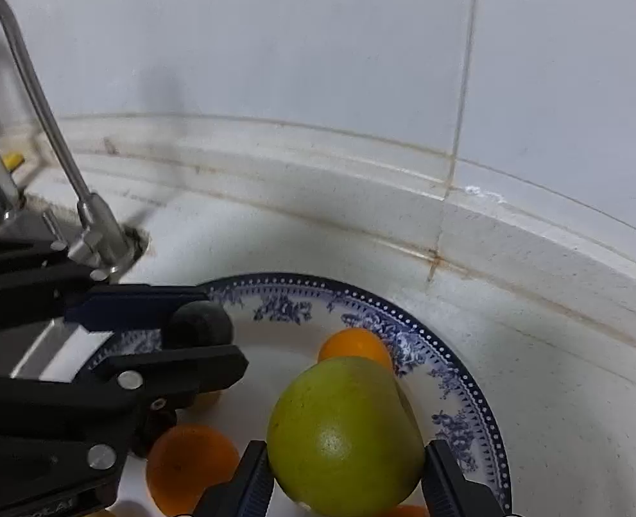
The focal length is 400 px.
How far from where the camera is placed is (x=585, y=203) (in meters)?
0.17

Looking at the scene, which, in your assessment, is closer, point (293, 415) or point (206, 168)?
point (293, 415)

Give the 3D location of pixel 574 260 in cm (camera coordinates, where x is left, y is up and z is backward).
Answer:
(-13.4, 0.5, -18.0)

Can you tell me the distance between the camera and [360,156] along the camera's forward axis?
0.23 metres

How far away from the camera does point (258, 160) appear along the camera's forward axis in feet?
0.86

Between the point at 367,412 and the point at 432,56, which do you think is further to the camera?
the point at 432,56

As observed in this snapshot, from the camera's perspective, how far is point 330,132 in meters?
0.23

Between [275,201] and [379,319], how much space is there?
0.417 feet

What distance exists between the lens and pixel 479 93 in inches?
6.70

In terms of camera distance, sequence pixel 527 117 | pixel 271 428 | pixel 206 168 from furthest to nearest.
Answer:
pixel 206 168 → pixel 527 117 → pixel 271 428

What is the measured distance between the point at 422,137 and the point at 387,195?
41 mm

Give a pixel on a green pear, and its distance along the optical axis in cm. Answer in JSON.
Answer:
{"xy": [344, 438], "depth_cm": 9.1}

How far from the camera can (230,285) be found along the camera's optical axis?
0.21 metres

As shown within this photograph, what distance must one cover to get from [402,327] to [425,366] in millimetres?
23

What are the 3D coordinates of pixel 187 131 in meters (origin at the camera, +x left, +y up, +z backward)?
(0.101, 0.103, -0.290)

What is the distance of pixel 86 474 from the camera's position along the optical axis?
7.0 centimetres

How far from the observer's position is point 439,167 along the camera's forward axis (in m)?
0.21

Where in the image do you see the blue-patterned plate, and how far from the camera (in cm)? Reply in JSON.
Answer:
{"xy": [475, 414], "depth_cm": 14.9}

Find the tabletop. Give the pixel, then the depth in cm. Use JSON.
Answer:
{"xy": [631, 448], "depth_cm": 13.6}

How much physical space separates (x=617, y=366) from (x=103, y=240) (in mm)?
348
